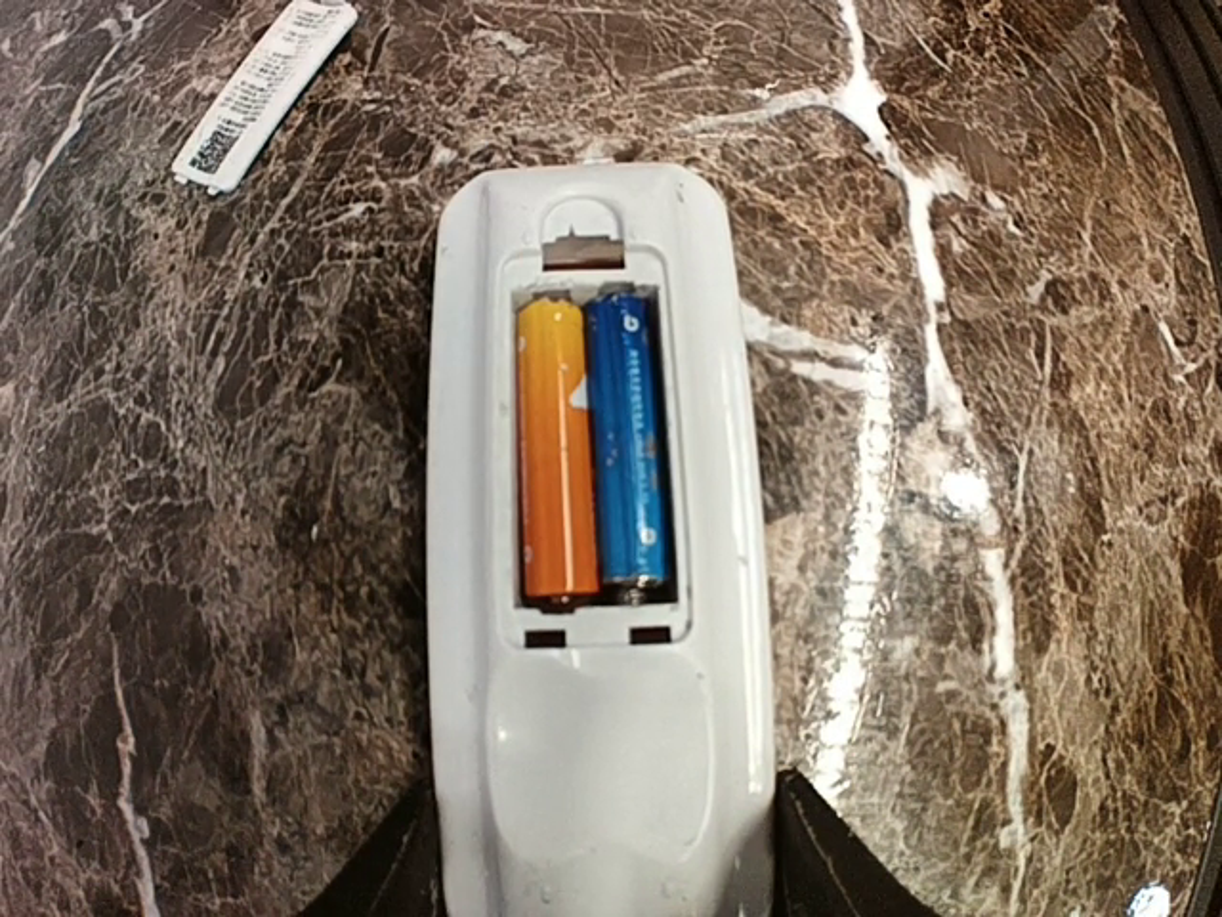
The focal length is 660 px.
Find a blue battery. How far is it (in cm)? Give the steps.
Position in the image: (629, 440)
Opposite edges: (616, 293), (639, 597)
Apparent size = sqrt((639 - 616)^2 + (597 - 293)^2) = 305 px
True size: about 4.4 cm
Distance = focal length * true size / apparent size = 660 * 4.4 / 305 = 9.5 cm
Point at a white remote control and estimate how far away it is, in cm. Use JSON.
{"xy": [602, 765], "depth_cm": 7.8}
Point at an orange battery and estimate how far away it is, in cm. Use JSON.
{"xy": [556, 449], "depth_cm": 8.9}
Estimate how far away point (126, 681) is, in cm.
10.0
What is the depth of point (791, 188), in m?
0.12
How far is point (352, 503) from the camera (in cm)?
10.7
